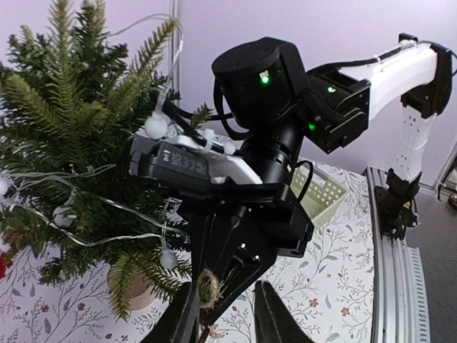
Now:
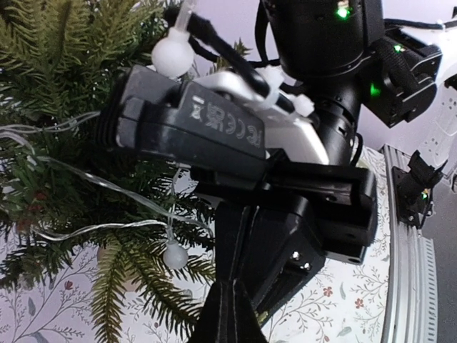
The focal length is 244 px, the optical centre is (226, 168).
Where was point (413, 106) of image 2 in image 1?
[342, 134]
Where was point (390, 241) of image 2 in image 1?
[373, 254]
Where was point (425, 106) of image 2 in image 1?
[358, 132]
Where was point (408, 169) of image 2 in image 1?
[387, 187]
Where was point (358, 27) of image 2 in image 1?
[283, 84]
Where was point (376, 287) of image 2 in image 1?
[362, 296]
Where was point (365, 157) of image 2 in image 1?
[348, 181]
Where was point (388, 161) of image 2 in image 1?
[370, 182]
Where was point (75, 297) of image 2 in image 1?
[87, 316]
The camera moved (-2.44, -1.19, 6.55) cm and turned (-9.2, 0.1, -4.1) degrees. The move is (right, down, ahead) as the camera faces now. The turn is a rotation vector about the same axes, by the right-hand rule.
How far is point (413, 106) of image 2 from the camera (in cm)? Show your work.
In image 1: (342, 134)
Lens distortion: too large to triangulate
Estimated depth ≈ 14.3 cm
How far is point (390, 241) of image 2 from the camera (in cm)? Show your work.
In image 1: (373, 254)
Lens distortion: too large to triangulate
Estimated depth ≈ 41.6 cm
